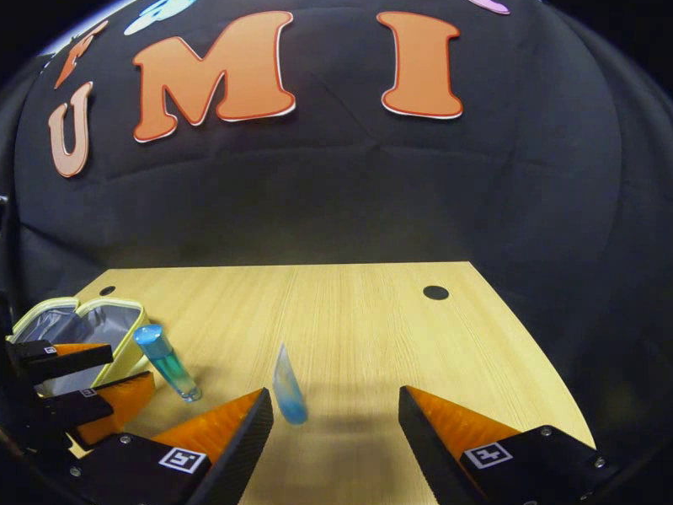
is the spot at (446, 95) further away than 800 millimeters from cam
no

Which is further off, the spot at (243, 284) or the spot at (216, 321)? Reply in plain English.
My answer is the spot at (243, 284).

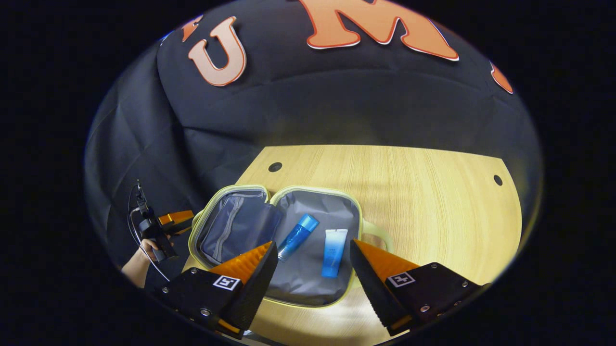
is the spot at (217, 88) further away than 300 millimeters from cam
yes

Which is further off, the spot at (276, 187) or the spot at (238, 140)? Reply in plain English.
My answer is the spot at (238, 140).

